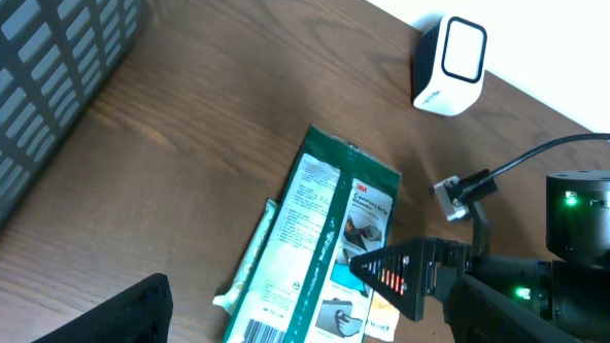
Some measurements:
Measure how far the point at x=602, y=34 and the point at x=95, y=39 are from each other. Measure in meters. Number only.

0.65

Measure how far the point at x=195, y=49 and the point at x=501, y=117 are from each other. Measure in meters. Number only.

0.51

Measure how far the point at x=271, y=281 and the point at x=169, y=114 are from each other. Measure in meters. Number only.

0.22

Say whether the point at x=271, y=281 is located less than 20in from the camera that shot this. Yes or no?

Yes

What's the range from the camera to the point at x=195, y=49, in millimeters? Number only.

411

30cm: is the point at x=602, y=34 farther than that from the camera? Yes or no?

Yes

